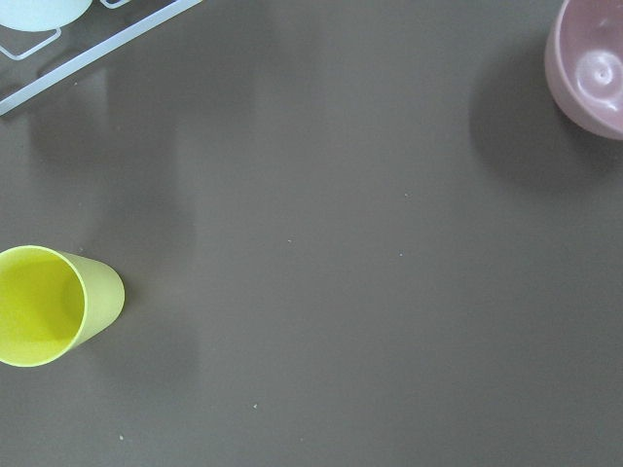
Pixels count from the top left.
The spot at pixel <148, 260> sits 0.395 metres from the camera.
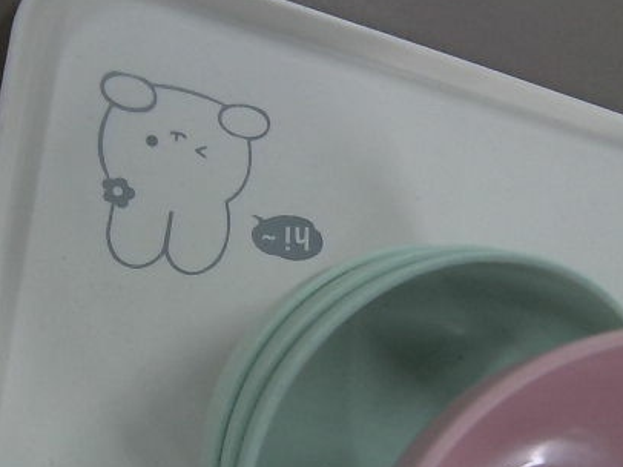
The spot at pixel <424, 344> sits 0.254 metres from the camera.
